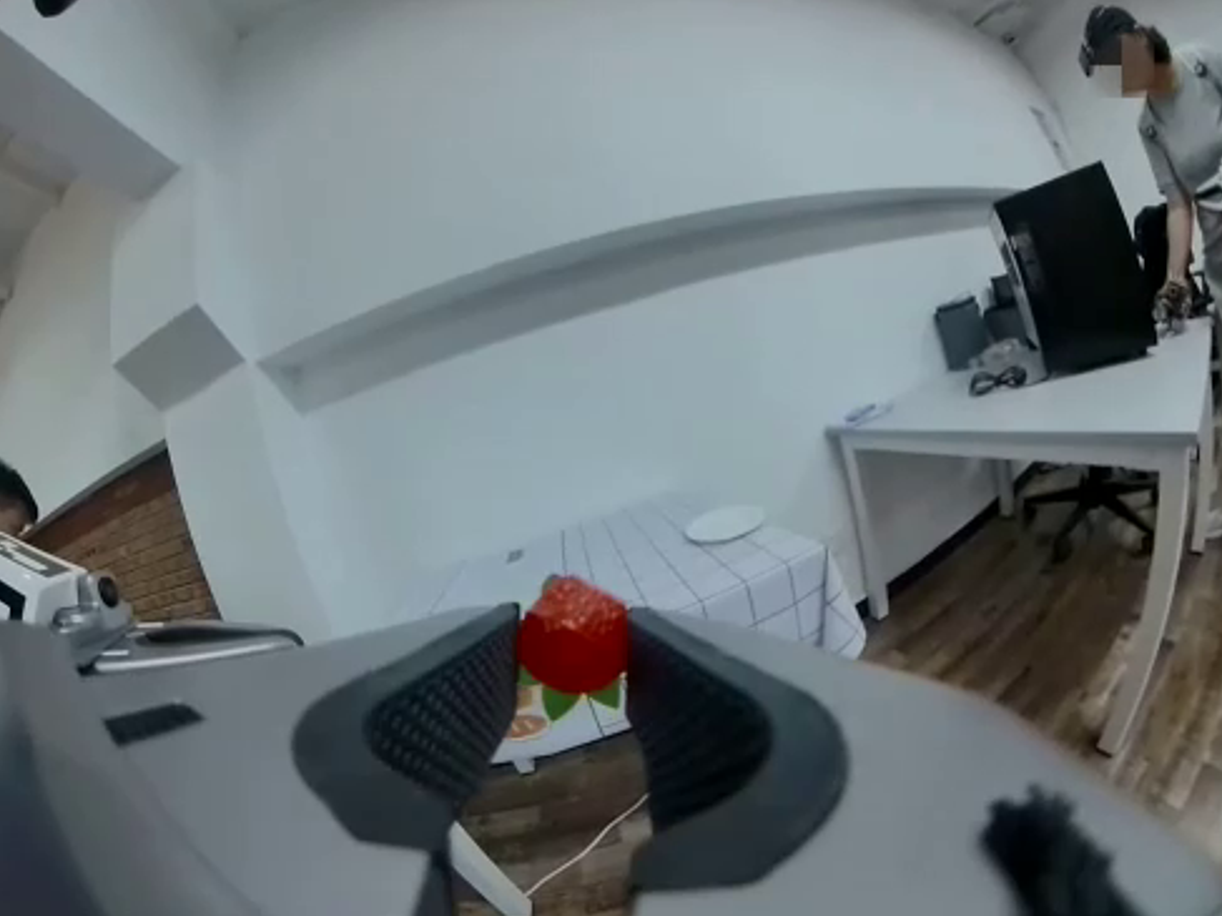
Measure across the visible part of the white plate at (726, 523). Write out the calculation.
Actual size ≈ 15.1 cm
Opposite edges: (685, 532), (764, 516)
Size in pixels = sqrt((764 - 685)^2 + (532 - 516)^2) = 81 px
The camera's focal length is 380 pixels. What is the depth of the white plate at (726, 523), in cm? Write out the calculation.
Depth = focal length * actual size / size in pixels = 380 * 15.1 / 81 = 70.8 cm
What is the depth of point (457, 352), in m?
1.04
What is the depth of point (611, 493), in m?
1.07
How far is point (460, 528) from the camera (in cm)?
103.6
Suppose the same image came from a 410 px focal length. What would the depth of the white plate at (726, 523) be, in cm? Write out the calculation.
Depth = focal length * actual size / size in pixels = 410 * 15.1 / 81 = 76.4 cm
